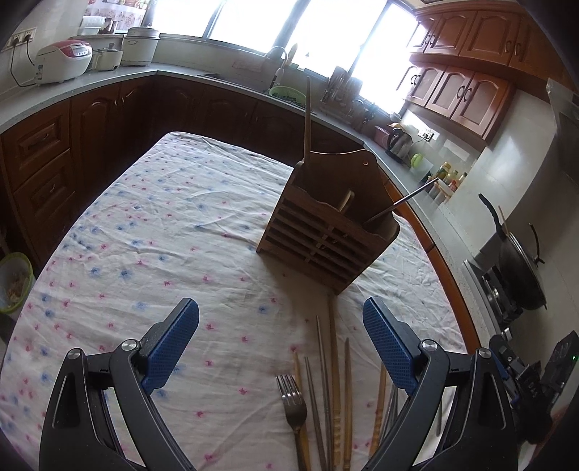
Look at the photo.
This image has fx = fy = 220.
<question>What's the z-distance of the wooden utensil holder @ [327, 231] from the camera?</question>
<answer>Looking through the camera, the wooden utensil holder @ [327, 231] is about 26.7 cm away.</answer>
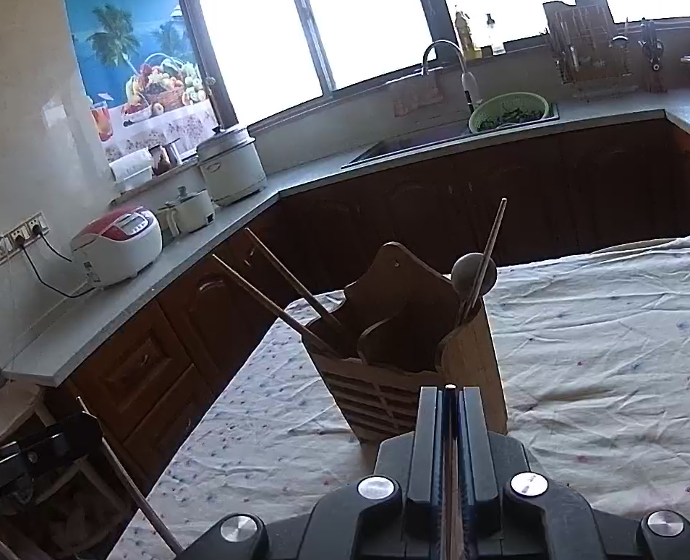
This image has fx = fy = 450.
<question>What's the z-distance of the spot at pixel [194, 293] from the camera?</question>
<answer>Looking through the camera, the spot at pixel [194, 293] is about 133.8 cm away.</answer>
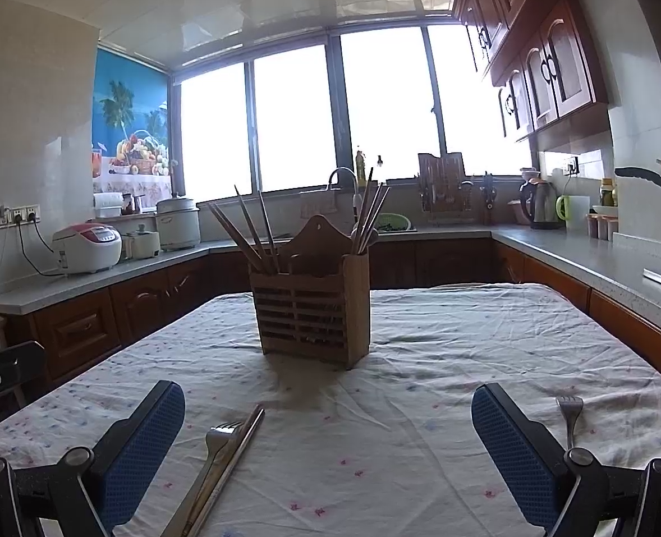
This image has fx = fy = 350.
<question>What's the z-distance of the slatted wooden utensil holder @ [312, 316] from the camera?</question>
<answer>Looking through the camera, the slatted wooden utensil holder @ [312, 316] is about 42.5 cm away.</answer>
